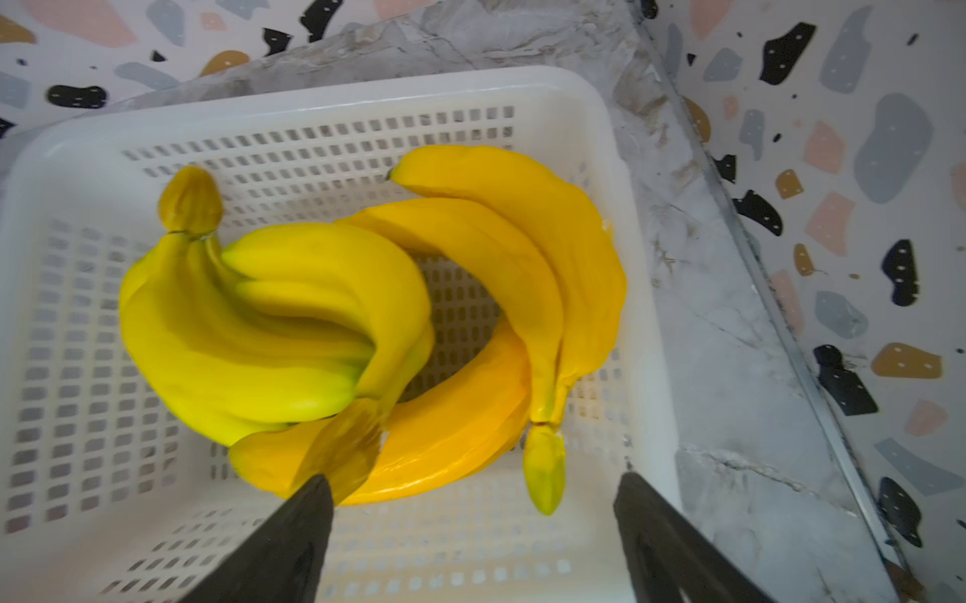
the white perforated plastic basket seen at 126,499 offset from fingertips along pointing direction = 7.0 centimeters
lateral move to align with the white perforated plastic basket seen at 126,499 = 21.7 centimeters left
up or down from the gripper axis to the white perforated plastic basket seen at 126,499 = down
